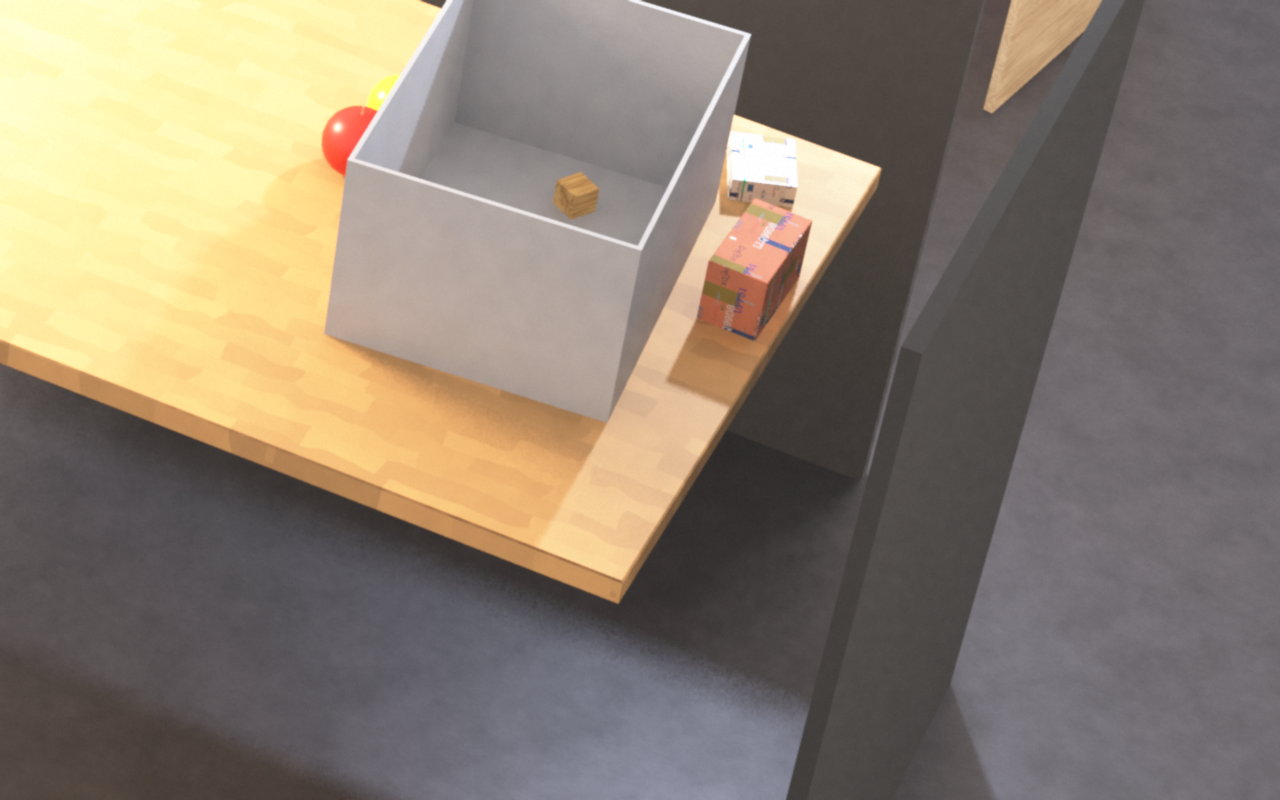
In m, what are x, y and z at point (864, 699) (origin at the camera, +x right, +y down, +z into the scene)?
(0.225, 0.300, 4.062)

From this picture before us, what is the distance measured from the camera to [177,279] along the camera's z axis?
409.2 cm

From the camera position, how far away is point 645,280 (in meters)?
3.978

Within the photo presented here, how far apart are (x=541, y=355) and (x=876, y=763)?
67.5cm

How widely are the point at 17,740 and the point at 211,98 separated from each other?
2.508ft

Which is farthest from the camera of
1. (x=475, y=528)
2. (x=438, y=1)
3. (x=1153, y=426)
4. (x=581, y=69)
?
(x=1153, y=426)

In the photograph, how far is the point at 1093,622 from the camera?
4.949m

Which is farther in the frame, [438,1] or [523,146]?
[438,1]

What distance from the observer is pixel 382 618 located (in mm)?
4762

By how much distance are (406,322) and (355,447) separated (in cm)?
15.5

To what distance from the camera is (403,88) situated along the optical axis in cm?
405.0

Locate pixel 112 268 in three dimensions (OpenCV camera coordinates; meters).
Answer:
(-0.532, -0.132, 4.090)

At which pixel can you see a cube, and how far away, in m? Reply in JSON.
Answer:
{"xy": [575, 195], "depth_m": 4.241}

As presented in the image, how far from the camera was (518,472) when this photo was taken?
3.949 m

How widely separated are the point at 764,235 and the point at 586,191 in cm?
20.7

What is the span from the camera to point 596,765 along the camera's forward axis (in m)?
4.632

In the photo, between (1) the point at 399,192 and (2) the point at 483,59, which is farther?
(2) the point at 483,59

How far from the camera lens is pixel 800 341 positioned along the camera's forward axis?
4991mm
